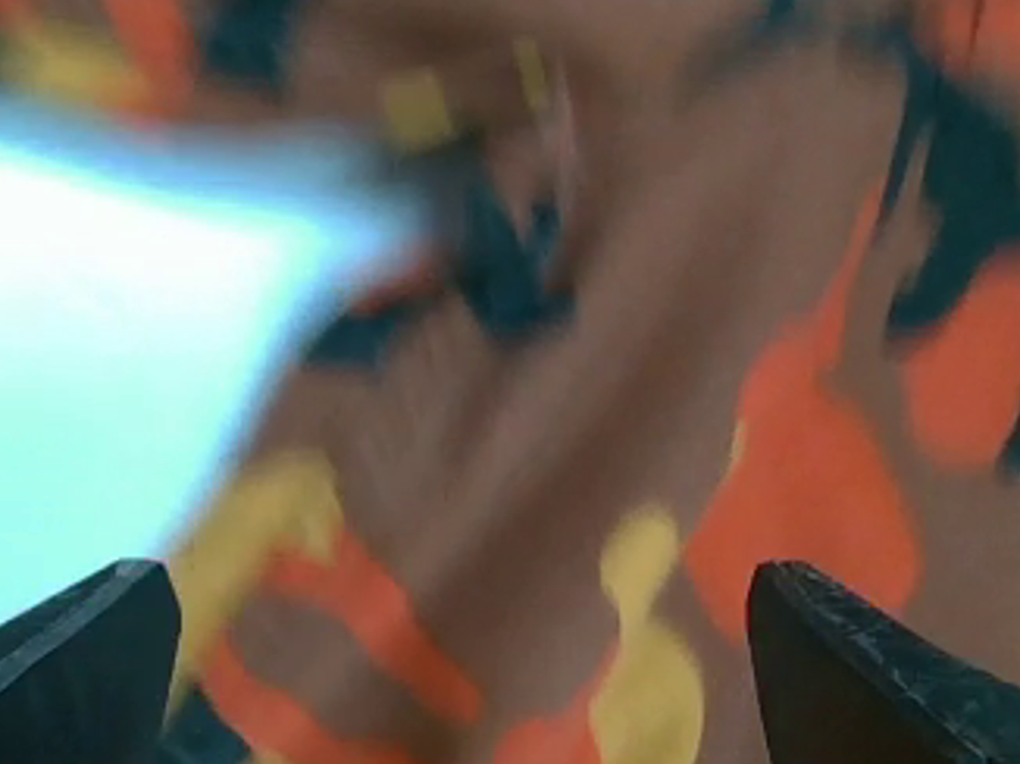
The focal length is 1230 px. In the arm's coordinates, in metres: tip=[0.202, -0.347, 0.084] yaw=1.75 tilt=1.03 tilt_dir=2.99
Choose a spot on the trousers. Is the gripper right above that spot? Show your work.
Trousers: pixel (808, 245)
Where the gripper would land: (259, 563)
Gap right in the image ≈ 0.127 m
Gap up in the image ≈ 0.069 m
Image right, in the arm's axes = (cos(yaw), sin(yaw)) = (cos(1.75), sin(1.75)) = (-0.178, 0.984)
Image up, in the arm's axes = (-sin(yaw), cos(yaw)) = (-0.984, -0.178)
Move = gap right · image right + gap up · image up = 0.127 · (-0.178, 0.984) + 0.069 · (-0.984, -0.178) = (-0.091, 0.113) m
Target = tip + move = (0.202, -0.347) + (-0.091, 0.113) = (0.111, -0.234) m
Distance to move = √((-0.091)² + 0.113²) = 0.145 m
Lined up (within 0.02 m)? 0.145 ≥ 0.02, so no
